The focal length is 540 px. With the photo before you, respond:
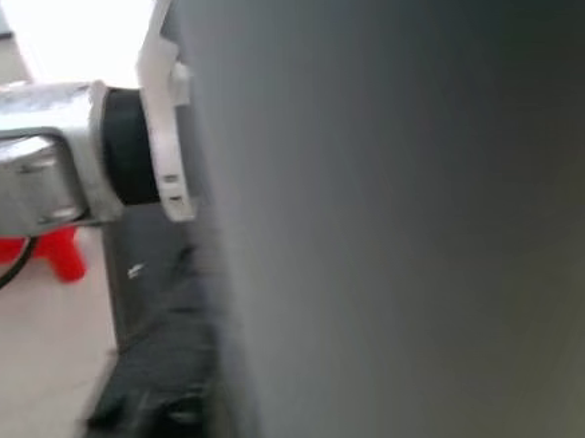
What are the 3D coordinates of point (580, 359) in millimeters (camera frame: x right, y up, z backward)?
(33, -16, -62)

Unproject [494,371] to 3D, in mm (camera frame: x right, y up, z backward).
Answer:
(23, -17, -62)

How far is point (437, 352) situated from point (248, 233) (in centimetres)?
2.5

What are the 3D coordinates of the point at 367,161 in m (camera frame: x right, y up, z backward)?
(0.007, 0.006, -0.052)

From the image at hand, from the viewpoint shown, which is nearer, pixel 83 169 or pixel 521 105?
pixel 521 105

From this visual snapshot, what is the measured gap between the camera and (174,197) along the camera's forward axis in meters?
0.216

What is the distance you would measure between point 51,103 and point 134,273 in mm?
131

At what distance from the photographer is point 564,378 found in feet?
0.207

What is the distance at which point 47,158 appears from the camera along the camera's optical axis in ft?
0.701

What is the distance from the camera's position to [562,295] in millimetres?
57

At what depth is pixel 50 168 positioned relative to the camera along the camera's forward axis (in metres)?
0.217

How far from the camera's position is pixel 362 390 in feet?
0.219

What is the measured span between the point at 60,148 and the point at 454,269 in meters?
0.195

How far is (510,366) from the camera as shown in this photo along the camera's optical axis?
0.062 m

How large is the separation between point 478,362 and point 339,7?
42mm

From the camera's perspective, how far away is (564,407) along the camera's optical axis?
2.58 inches

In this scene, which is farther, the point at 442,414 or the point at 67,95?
the point at 67,95

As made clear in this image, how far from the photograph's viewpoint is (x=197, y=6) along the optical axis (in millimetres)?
51

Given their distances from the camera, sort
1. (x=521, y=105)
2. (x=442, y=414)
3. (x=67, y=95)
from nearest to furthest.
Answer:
(x=521, y=105) → (x=442, y=414) → (x=67, y=95)

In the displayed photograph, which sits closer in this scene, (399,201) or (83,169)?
(399,201)

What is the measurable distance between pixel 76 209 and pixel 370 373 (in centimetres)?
18.8

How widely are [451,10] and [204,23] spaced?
0.023 metres

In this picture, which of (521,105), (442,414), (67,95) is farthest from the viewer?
(67,95)
